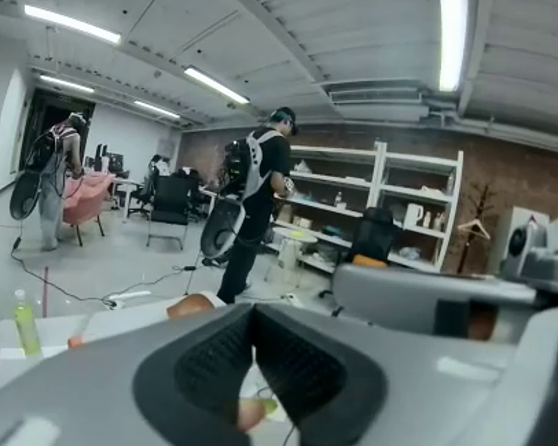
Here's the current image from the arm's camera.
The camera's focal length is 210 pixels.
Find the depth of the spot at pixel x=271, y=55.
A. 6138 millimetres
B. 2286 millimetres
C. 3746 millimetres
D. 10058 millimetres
B.

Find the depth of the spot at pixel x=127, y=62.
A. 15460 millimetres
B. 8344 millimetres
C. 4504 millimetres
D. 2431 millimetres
D.

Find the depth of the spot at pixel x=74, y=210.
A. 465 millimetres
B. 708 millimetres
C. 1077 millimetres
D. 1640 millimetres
D.

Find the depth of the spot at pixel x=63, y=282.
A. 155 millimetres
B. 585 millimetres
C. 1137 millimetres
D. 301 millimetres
C.

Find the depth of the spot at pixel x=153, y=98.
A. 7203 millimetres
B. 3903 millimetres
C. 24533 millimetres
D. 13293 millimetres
B.

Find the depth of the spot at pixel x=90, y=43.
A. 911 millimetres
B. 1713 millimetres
B.

